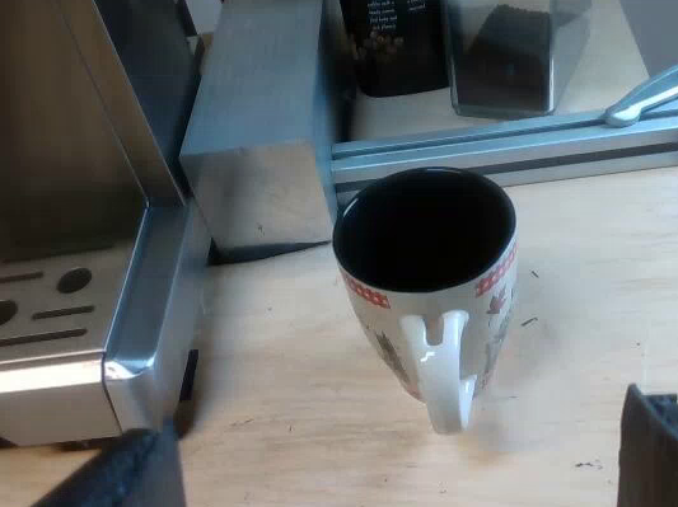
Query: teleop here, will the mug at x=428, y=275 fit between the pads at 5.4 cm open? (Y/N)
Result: N
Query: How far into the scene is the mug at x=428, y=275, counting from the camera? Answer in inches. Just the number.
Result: 15.9
